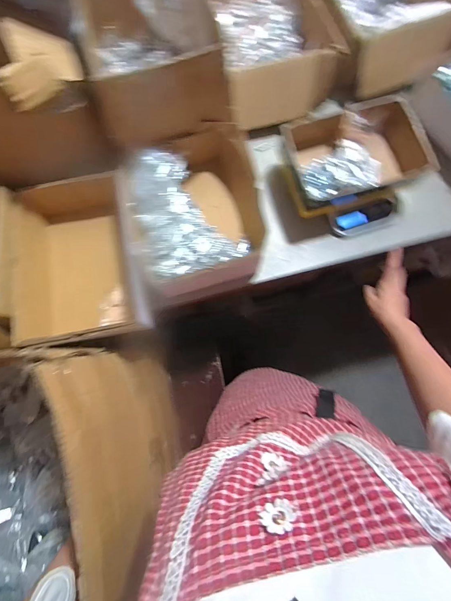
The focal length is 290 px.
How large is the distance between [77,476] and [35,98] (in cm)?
51.0

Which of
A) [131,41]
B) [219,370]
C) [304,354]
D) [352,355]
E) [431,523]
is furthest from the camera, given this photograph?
[304,354]

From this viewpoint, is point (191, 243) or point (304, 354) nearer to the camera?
point (191, 243)

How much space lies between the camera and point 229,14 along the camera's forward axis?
645 millimetres

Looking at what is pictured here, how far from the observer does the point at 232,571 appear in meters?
0.218

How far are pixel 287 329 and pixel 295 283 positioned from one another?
278 millimetres

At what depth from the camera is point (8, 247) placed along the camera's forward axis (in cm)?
50.1

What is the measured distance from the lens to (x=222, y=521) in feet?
0.812

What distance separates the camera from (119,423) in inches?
18.26

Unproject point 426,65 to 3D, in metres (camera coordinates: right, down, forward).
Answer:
(0.427, -0.502, 0.595)

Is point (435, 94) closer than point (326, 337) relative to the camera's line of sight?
Yes

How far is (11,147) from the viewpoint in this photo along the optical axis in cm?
49.4

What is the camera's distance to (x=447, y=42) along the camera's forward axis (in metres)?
0.570

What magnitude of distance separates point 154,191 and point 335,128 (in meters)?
0.398

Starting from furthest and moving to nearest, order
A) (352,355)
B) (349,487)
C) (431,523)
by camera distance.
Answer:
(352,355) → (349,487) → (431,523)

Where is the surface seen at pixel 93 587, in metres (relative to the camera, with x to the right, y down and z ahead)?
(-0.141, 0.303, 0.334)

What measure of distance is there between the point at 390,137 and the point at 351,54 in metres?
0.197

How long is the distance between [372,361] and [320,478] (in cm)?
132.6

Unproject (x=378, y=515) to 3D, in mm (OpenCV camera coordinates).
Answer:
(107, 149, 220)

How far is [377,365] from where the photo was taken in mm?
1405

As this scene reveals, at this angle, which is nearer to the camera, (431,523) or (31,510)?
(431,523)

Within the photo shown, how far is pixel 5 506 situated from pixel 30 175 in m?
0.665

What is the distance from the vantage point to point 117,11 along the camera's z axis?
0.573 m
